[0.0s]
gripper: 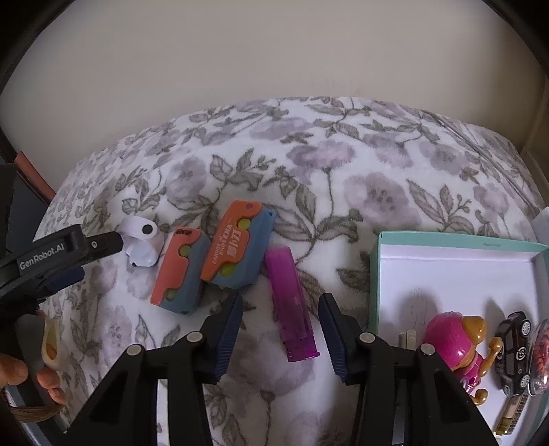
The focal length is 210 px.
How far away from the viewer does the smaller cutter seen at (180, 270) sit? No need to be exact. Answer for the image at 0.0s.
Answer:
6 inches.
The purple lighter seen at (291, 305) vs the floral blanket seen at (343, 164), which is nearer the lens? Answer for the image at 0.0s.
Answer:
The purple lighter.
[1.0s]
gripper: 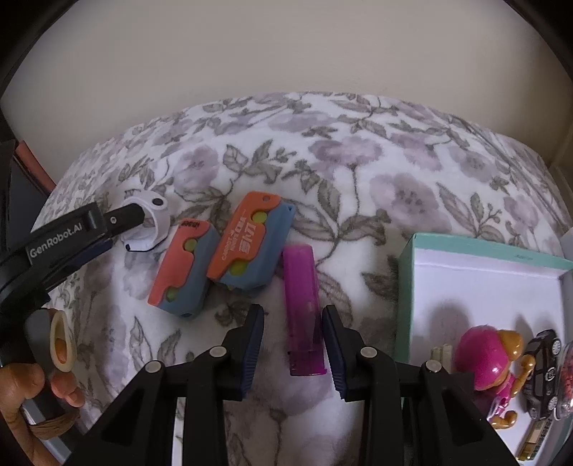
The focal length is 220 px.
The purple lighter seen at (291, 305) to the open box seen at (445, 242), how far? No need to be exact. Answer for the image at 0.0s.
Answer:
5 inches.
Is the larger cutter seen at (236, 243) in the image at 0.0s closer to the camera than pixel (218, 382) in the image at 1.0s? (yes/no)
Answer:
No.
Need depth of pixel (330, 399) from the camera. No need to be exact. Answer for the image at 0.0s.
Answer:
4 inches.
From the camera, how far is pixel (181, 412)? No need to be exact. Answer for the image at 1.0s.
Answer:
4 inches.
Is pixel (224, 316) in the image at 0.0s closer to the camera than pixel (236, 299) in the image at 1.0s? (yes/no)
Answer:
Yes.
